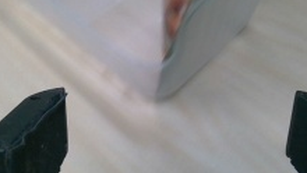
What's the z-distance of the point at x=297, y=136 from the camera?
9.3 cm
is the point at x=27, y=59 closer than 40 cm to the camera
yep
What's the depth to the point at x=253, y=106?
22.0 cm
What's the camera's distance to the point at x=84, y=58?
24.7 cm
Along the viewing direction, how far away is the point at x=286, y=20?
26.8 cm
